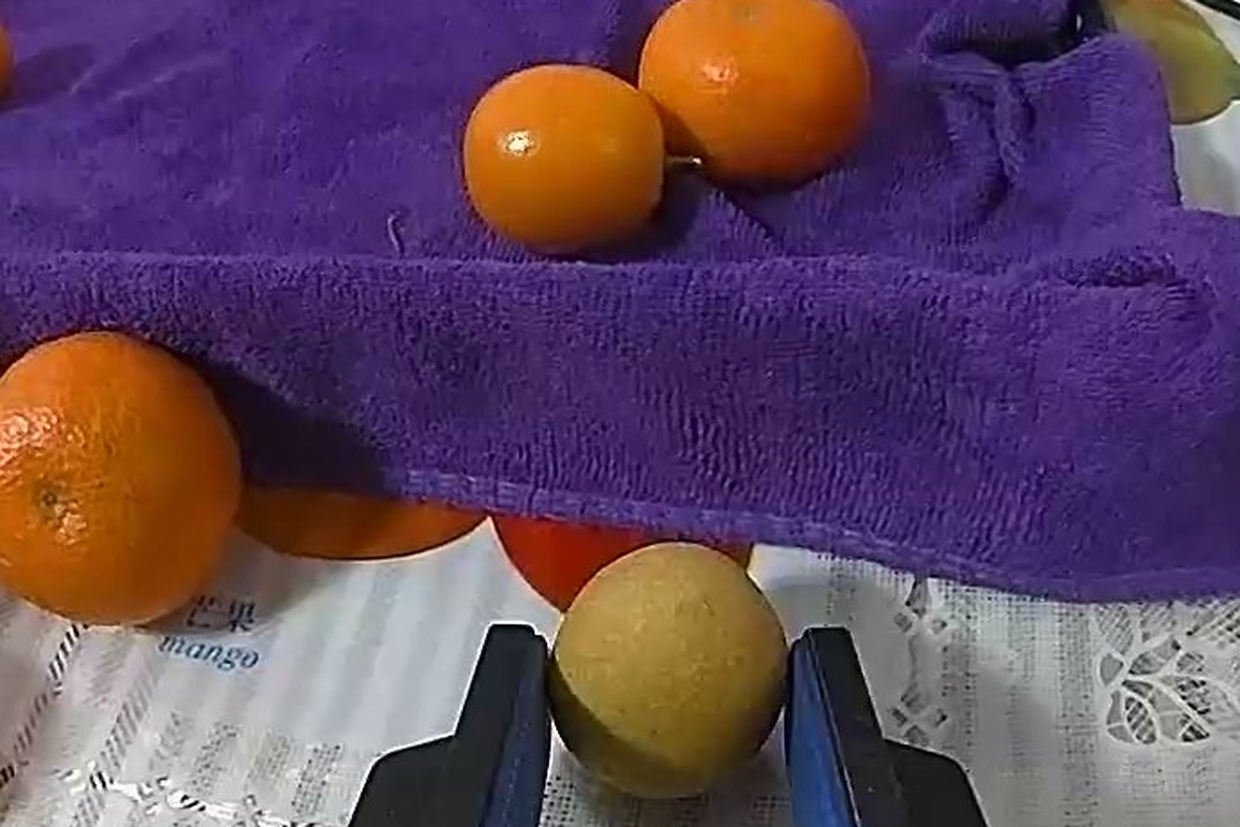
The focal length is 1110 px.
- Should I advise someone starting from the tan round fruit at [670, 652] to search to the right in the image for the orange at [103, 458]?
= no
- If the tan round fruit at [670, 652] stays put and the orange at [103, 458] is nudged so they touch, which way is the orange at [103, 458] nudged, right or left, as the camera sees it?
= right
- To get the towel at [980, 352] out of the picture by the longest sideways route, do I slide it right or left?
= left
